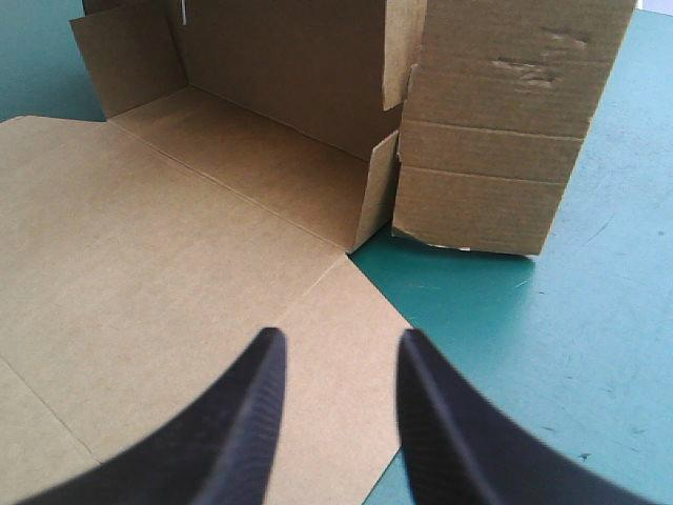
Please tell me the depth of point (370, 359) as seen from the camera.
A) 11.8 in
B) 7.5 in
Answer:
A
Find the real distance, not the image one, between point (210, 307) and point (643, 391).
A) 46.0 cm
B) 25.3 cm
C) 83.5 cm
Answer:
B
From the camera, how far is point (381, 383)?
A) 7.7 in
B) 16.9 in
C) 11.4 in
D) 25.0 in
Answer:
C
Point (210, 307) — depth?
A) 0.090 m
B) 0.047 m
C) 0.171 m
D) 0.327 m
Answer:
D
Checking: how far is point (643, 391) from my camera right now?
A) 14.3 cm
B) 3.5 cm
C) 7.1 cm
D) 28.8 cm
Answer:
D
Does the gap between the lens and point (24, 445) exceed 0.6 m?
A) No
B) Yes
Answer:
A
